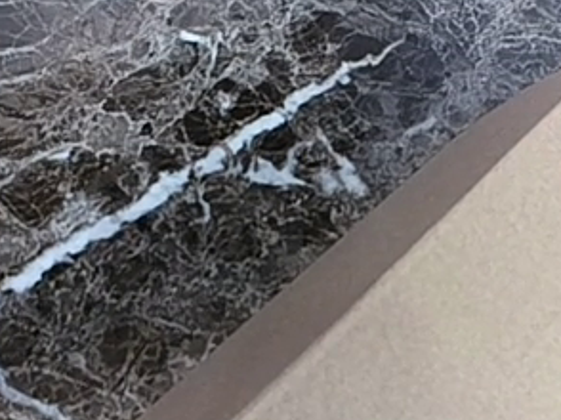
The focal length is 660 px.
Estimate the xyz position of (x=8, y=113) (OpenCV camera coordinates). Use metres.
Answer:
(-0.084, -0.030, 0.189)

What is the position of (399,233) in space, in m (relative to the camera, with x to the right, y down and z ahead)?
(0.025, 0.005, 0.137)

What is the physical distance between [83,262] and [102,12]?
85mm

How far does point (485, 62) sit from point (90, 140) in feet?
0.565

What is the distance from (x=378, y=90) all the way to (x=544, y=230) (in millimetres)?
126

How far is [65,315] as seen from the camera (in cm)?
17.8

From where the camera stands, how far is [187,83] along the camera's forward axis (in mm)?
215

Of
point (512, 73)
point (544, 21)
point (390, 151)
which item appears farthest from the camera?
point (544, 21)

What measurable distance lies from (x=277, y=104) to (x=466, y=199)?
0.113 m

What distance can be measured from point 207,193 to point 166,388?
0.202 feet

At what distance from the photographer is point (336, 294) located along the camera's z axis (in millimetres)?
127

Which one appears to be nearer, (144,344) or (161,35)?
(144,344)

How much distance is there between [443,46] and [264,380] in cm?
20.1

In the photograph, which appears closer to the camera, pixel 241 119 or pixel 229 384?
pixel 229 384

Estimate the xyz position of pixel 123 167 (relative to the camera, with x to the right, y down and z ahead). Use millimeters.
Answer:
(-49, -13, 198)

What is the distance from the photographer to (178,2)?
8.78 inches

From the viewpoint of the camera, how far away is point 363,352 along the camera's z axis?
10.6 cm

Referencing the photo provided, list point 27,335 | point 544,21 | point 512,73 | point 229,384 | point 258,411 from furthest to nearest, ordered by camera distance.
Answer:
point 544,21, point 512,73, point 27,335, point 229,384, point 258,411

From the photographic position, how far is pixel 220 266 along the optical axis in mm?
200

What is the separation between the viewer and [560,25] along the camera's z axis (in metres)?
0.306

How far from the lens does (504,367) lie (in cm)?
11.6

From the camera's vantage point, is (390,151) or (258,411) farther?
(390,151)

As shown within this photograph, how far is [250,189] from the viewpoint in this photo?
8.34 inches
